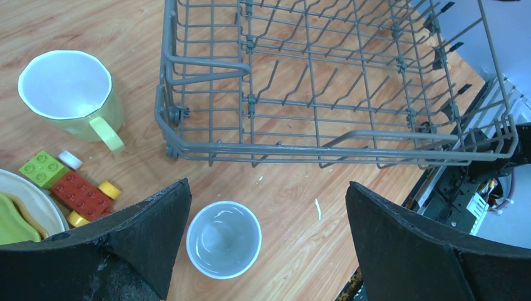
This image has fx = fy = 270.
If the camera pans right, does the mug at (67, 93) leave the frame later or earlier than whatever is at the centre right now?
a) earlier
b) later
a) earlier

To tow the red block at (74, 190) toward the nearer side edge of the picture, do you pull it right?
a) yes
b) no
b) no

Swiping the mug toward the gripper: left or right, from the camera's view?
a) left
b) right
b) right

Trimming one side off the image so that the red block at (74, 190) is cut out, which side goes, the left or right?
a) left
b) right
a) left

